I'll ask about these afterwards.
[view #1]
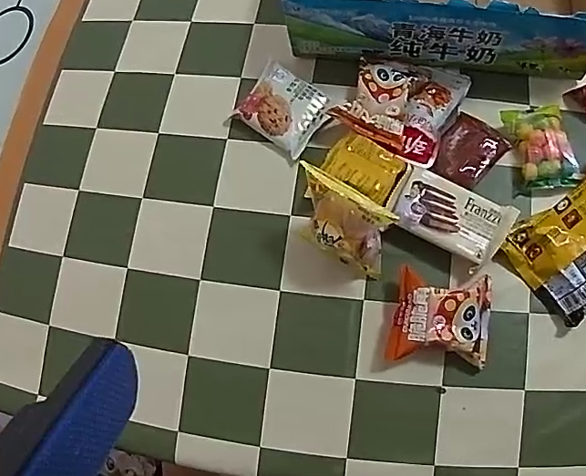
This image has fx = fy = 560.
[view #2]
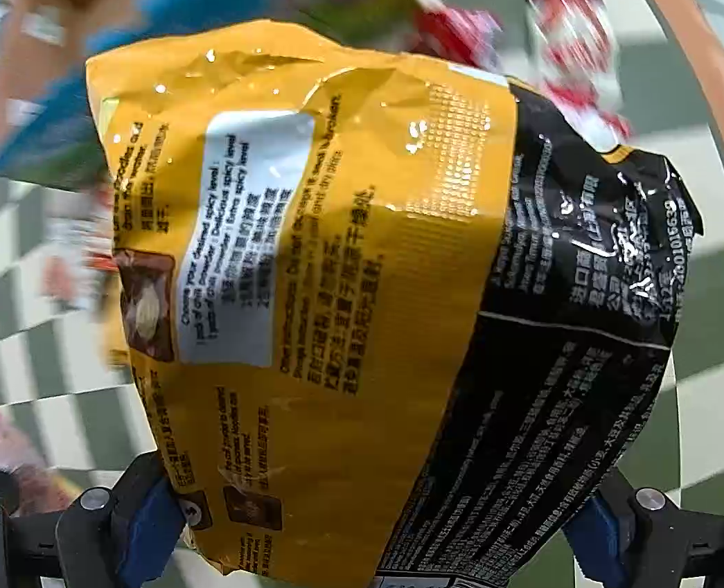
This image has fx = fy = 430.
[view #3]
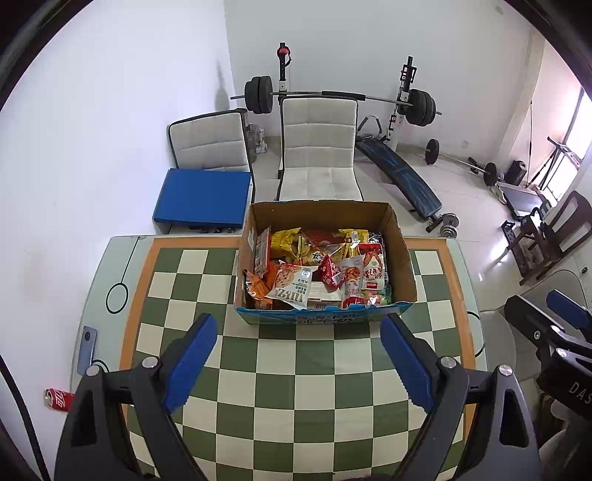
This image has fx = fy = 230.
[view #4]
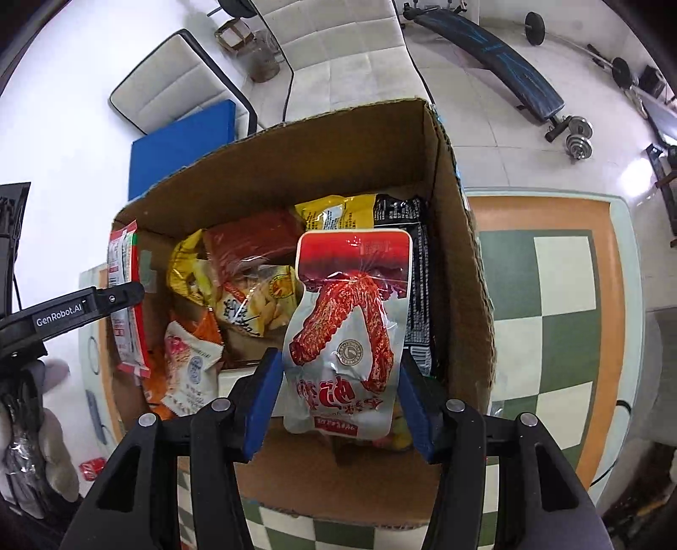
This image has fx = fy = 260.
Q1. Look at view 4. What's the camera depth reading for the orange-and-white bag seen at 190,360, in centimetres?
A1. 20.6 centimetres

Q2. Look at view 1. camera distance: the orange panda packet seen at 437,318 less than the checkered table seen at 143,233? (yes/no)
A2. yes

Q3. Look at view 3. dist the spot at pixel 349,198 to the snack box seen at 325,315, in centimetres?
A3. 79.4 centimetres

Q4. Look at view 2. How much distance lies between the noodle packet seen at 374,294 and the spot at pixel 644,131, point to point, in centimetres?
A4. 19.0 centimetres

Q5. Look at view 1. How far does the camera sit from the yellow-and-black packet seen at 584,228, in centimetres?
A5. 44.9 centimetres

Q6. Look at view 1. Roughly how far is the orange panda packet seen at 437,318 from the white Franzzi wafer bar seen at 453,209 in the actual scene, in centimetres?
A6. 10.0 centimetres

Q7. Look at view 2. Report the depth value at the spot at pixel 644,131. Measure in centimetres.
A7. 16.2 centimetres

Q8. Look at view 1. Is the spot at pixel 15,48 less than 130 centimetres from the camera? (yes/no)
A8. yes

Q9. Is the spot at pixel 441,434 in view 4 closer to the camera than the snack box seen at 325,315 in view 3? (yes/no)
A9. yes

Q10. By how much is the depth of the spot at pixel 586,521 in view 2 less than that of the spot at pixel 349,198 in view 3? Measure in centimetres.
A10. 98.1 centimetres

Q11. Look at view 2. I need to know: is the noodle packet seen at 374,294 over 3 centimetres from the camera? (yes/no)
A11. yes

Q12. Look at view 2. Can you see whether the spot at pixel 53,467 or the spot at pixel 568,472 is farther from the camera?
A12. the spot at pixel 53,467

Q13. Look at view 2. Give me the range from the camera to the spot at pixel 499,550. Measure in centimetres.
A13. 7.7 centimetres

